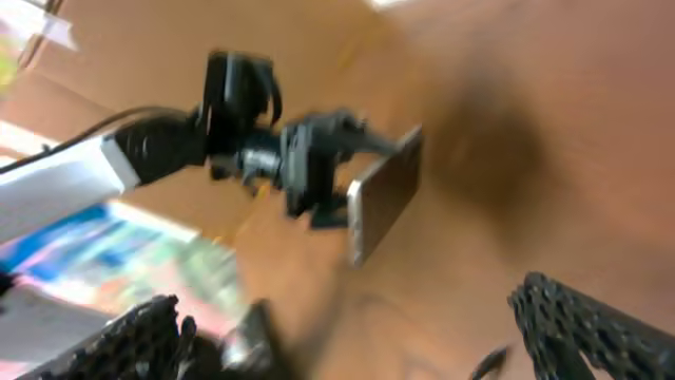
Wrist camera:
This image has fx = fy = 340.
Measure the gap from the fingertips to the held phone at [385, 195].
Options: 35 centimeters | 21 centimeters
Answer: 21 centimeters
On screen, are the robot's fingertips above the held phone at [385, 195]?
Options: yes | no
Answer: no
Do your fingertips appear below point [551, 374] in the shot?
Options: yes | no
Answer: no
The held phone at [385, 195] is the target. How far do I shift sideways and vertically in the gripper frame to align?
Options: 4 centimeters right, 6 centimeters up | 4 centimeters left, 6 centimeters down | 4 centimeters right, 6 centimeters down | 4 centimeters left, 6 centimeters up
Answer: 4 centimeters right, 6 centimeters down
